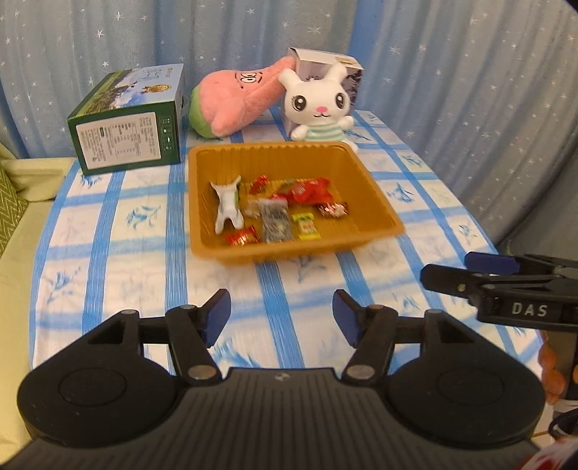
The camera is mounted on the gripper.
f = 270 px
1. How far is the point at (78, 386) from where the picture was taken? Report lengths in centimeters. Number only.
4.3
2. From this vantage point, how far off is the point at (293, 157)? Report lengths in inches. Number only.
17.3
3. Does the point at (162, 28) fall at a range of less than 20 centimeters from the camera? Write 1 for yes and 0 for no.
0
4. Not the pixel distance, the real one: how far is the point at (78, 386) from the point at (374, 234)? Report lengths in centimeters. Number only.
32.9
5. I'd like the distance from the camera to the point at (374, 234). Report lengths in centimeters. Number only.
32.9
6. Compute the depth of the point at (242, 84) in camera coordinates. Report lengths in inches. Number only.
18.6
